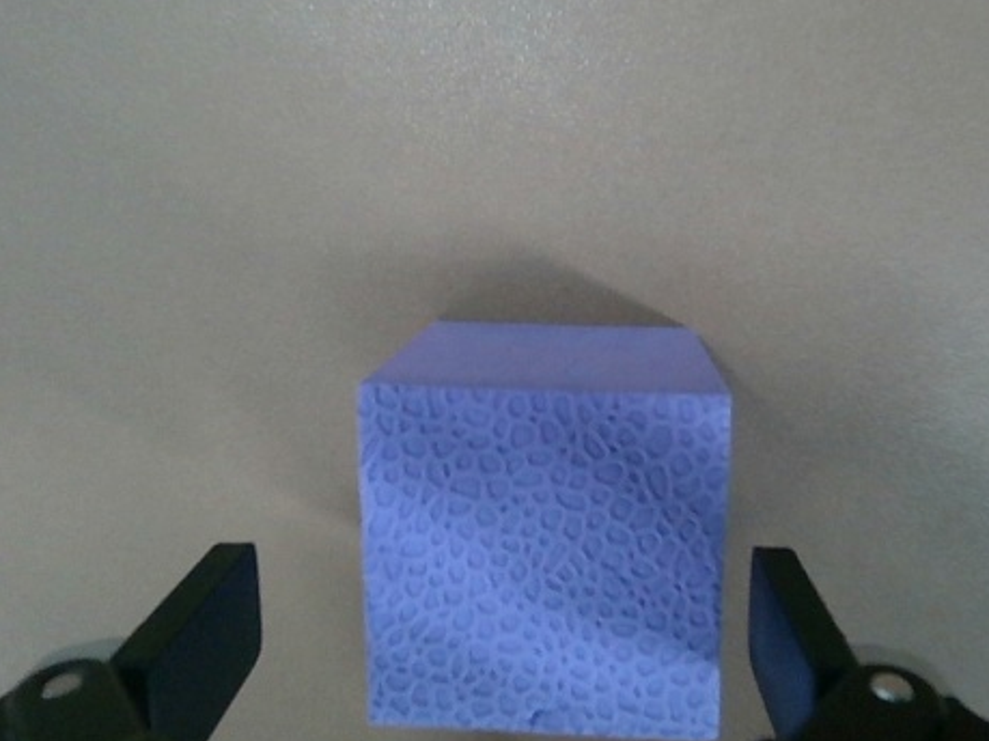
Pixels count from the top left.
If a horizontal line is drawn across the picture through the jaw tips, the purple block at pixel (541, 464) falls above it.
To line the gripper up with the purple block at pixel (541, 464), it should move 0.3 in to the right and 1.4 in up.
